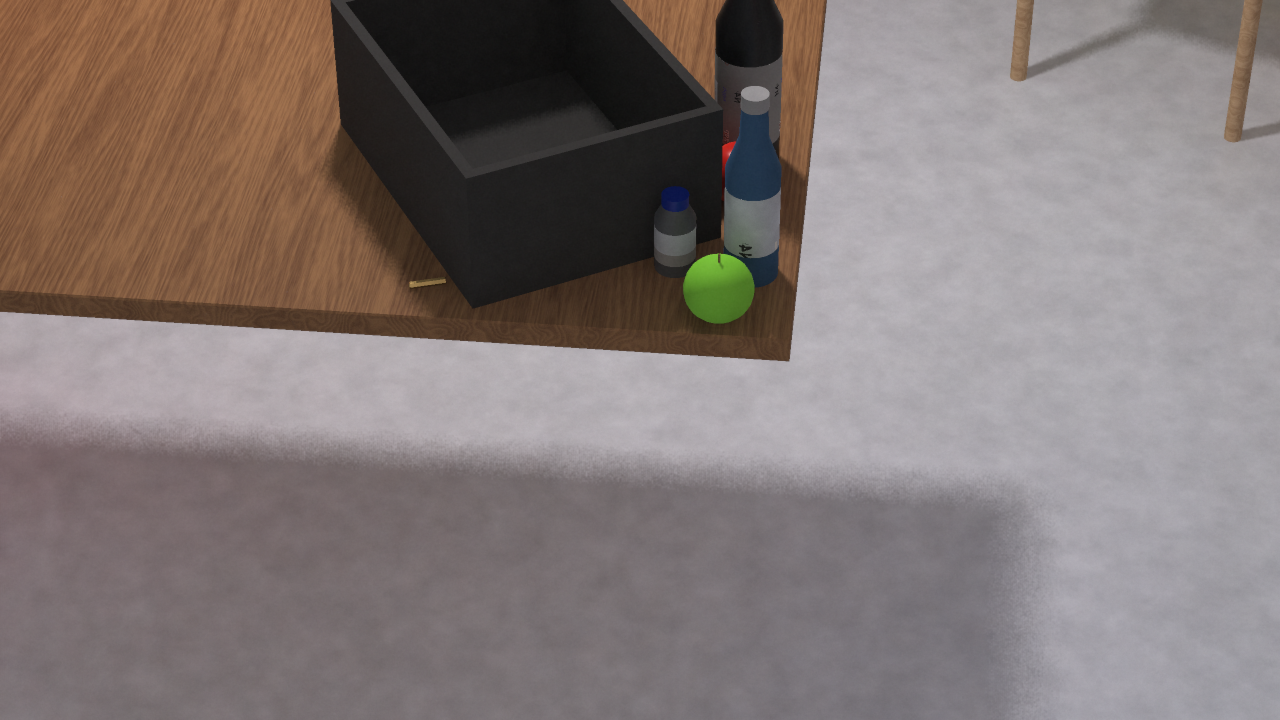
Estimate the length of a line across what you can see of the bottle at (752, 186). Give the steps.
True size ~ 5.8 cm
Edges: (725, 186), (780, 187)
Apparent size = sqrt((780 - 725)**2 + (187 - 186)**2) = 55 px
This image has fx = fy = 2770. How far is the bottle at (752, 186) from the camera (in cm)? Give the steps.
Distance from the camera = focal length * true size / apparent size = 2770 * 5.8 / 55 = 292.1 cm
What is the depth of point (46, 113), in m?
3.29
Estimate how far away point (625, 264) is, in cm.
304.7
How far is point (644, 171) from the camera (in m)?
2.98
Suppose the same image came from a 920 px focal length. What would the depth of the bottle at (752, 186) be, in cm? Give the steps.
Distance from the camera = focal length * true size / apparent size = 920 * 5.8 / 55 = 97.0 cm
